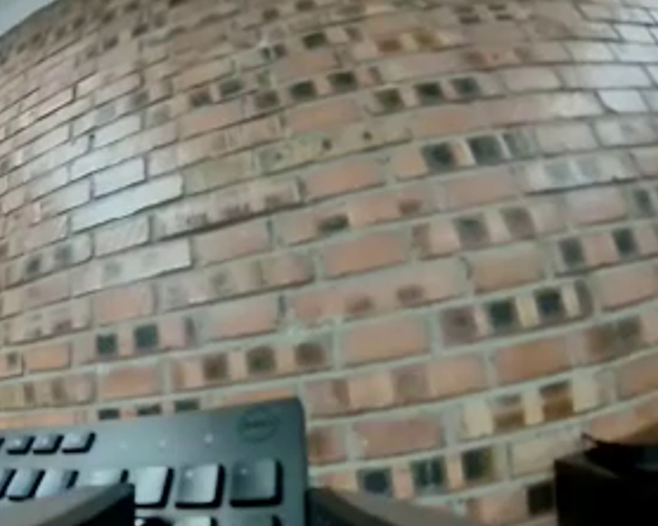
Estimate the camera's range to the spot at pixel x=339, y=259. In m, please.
approximately 0.501 meters
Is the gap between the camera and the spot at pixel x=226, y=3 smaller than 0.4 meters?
no
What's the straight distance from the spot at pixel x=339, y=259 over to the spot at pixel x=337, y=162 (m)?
approximately 0.154 meters
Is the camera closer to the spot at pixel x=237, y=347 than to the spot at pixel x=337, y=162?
yes
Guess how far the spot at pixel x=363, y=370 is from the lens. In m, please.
approximately 0.453 meters
